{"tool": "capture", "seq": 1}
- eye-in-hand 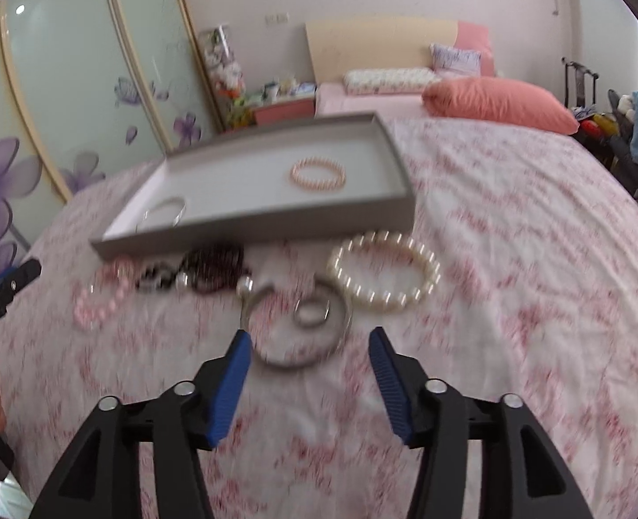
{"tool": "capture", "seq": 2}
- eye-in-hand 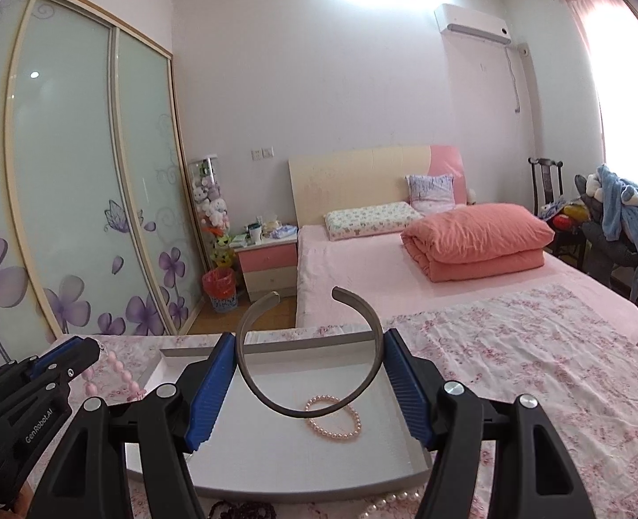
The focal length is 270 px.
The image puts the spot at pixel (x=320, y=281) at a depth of 1283 millimeters.
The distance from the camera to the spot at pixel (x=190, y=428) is 61 millimeters.
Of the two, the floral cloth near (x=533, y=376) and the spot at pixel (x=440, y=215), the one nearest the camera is the floral cloth near (x=533, y=376).
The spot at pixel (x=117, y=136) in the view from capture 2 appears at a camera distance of 1119 millimeters.
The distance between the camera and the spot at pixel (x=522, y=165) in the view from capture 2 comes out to 2135 millimeters.
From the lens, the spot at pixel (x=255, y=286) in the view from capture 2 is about 2027 millimeters away.
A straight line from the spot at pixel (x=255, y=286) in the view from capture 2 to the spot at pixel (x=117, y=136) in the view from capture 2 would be 1442 millimeters long.
